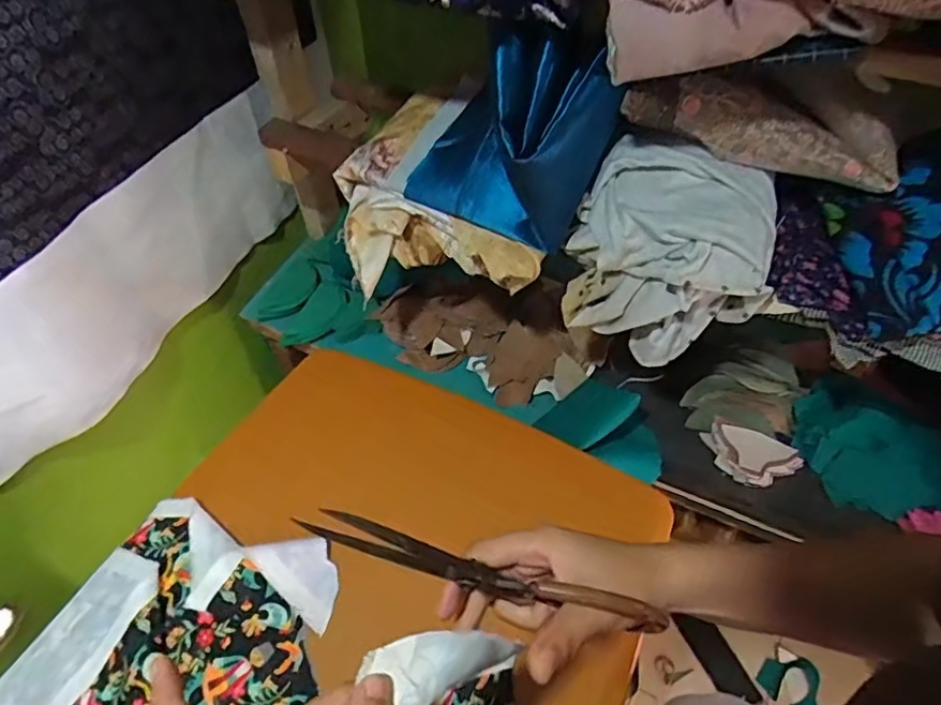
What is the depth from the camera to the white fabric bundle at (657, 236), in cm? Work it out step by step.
Edges: (663, 139), (663, 366)
Real size across the view: about 22.9 cm
Apparent size = 366 - 139 = 227 px
Focal length: about 610 px
Distance from the camera = focal length * real size / apparent size = 610 * 22.9 / 227 = 61.5 cm
